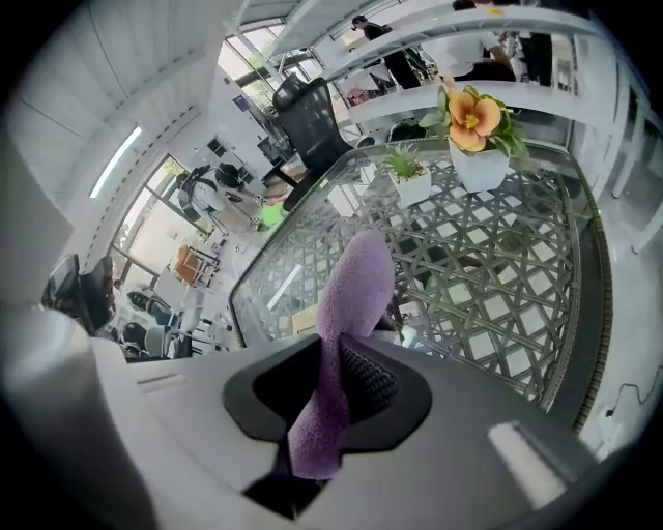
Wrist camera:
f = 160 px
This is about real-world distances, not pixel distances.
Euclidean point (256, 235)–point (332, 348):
198 cm
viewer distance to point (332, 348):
10 cm
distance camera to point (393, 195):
27 cm
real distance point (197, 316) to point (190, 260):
125 cm
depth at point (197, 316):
123 cm
